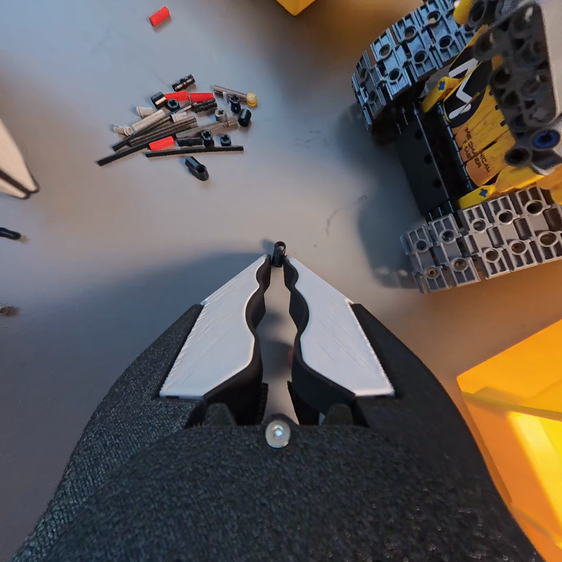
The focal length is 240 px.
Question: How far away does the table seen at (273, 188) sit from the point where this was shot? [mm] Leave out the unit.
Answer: 165

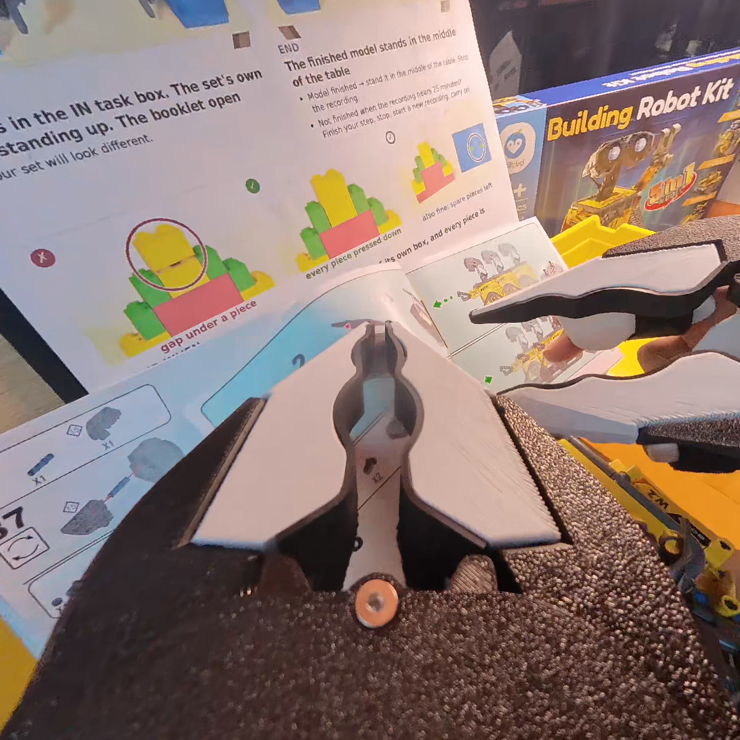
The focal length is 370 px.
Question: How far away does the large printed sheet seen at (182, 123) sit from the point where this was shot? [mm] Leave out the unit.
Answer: 159

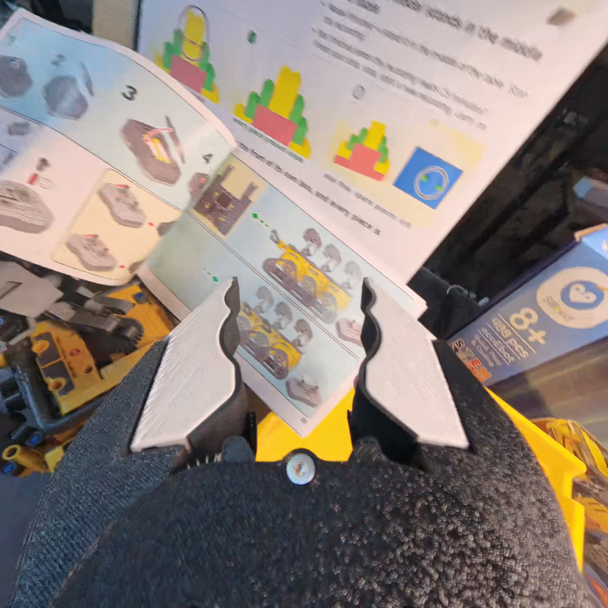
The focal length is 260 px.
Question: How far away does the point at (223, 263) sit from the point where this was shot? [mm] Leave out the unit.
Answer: 190

